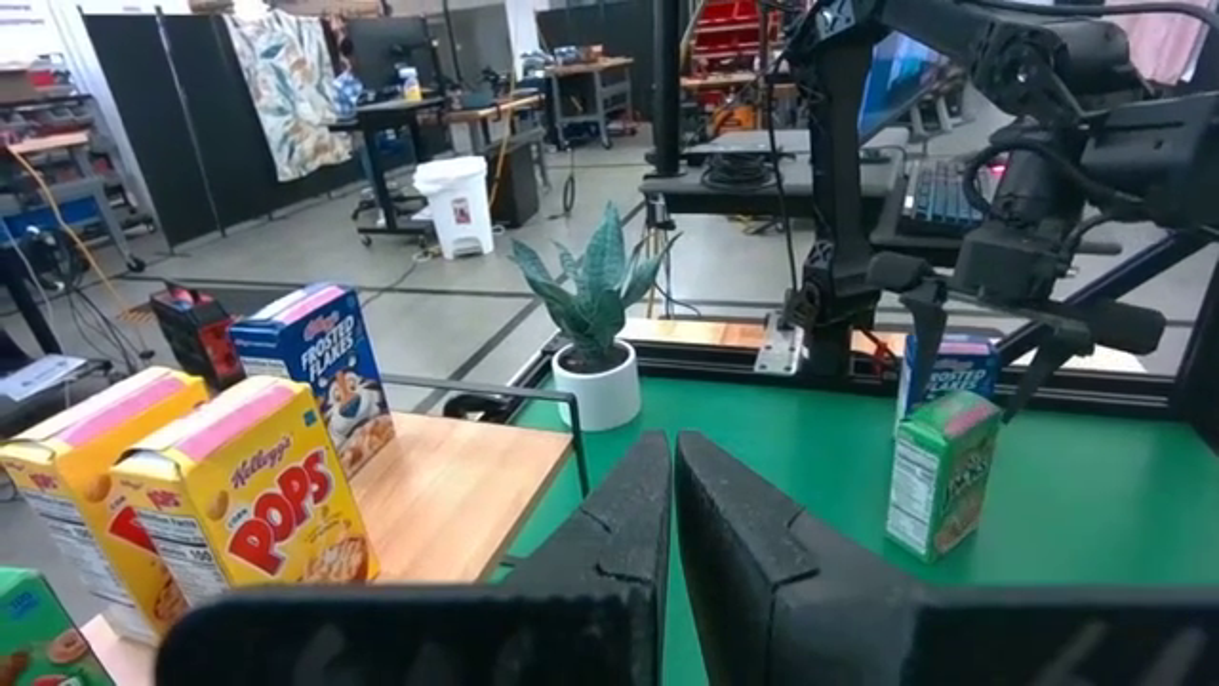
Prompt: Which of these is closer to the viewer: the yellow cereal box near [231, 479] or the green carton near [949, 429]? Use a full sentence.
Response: Comparing the yellow cereal box near [231, 479] and the green carton near [949, 429], the smaller distance from the camera belongs to the yellow cereal box.

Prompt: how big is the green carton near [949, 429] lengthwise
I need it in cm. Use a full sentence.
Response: The overall length of the green carton near [949, 429] works out to 13.7 cm.

